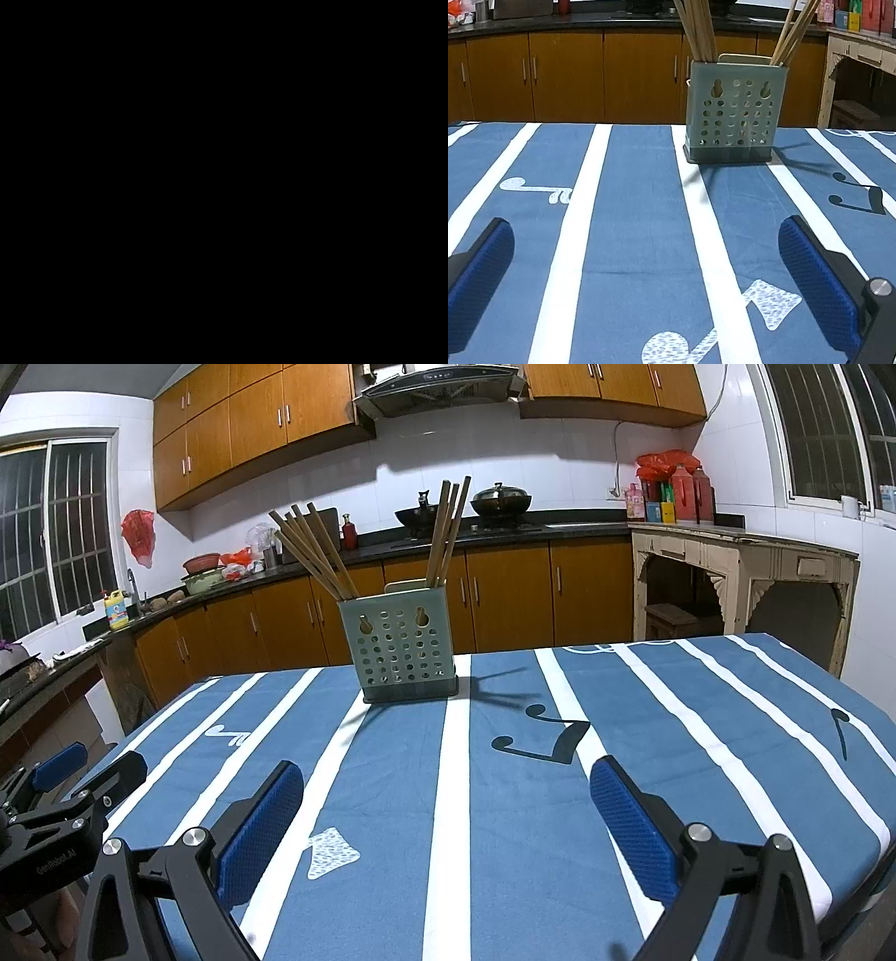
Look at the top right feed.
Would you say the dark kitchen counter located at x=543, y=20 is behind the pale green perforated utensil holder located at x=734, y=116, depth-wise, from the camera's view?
Yep.
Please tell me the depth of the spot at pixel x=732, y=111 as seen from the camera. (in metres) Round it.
0.42
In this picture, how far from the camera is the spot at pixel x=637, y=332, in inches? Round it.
9
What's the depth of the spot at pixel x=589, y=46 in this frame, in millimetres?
1406
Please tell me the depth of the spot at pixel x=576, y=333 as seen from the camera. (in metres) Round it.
0.21
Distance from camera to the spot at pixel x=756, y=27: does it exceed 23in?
Yep.
